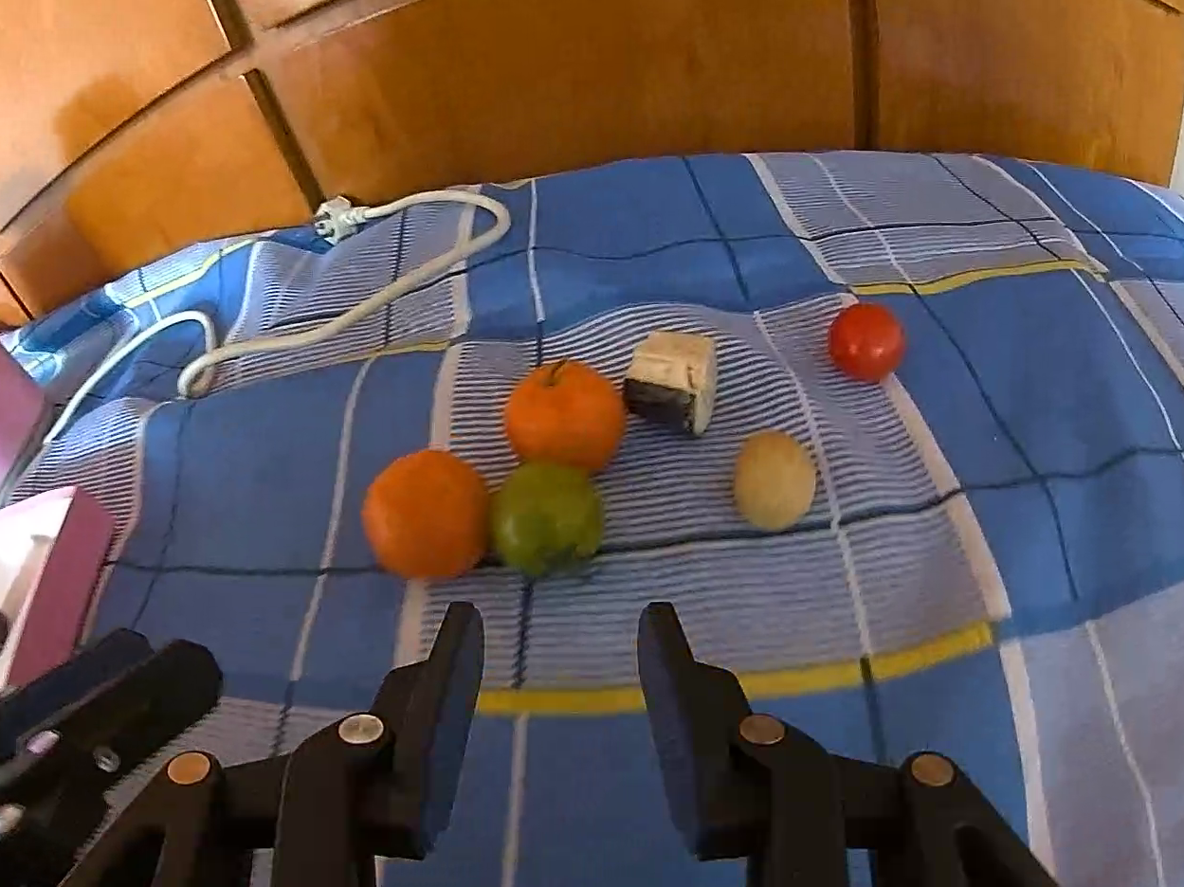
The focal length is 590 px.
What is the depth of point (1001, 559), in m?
0.131
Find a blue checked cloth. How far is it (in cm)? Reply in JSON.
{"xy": [1053, 569], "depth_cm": 12.4}
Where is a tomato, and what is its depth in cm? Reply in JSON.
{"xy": [864, 333], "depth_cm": 17.9}
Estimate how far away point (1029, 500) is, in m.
0.139
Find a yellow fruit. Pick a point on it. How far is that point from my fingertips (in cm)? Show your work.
Where the fingertips would meet: at (563, 622), depth ≈ 12.9 cm
Yellow fruit: at (774, 470), depth ≈ 15.5 cm
Ahead = object depth - fingertip depth = 15.5 - 12.9 = 2.6 cm
Right of the fingertips ≈ 5.9 cm
Down from the fingertips ≈ -3.4 cm
Total distance = √(ahead² + right² + down²) = √(2.6² + 5.9² + (-3.4)²) = 7.3 cm
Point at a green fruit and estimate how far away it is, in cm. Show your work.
Location: (548, 509)
Edge pixels: (491, 519), (602, 519)
Apparent span = 602 - 491 = 111 px
True span ≈ 3.1 cm
Depth = focal length × true span / apparent span = 590 × 3.1 / 111 = 16.5 cm
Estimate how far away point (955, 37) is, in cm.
24.1
